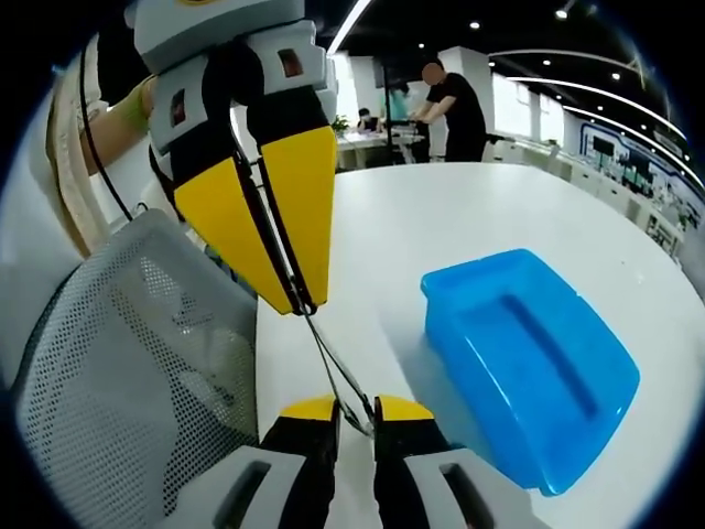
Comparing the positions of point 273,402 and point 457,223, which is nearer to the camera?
point 273,402

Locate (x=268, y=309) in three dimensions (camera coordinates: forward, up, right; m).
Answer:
(0.230, -0.027, -0.091)

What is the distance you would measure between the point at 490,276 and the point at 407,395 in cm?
12.0

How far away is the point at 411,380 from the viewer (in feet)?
0.509

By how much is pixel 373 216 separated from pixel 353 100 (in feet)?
14.208

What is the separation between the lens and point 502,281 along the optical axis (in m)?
0.185

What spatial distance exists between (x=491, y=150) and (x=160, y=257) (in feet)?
12.360

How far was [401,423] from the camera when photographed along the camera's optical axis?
0.240 ft

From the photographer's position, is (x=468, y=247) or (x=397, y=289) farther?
(x=468, y=247)

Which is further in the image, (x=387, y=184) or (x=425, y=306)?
(x=387, y=184)

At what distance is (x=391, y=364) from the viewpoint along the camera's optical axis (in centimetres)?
16.8

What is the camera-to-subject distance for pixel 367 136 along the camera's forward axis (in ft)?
6.954

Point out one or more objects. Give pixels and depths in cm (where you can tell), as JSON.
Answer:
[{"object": "container", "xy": [517, 353], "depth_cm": 15.0}, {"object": "table", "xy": [441, 220], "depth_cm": 34.4}, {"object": "mesh chair", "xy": [110, 374]}]

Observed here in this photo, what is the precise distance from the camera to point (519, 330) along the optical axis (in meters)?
0.166

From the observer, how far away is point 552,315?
5.73 inches

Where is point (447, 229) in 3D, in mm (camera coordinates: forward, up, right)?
(319, 79, 135)

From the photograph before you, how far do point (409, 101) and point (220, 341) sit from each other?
194.0 cm

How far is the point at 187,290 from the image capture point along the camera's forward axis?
0.170m
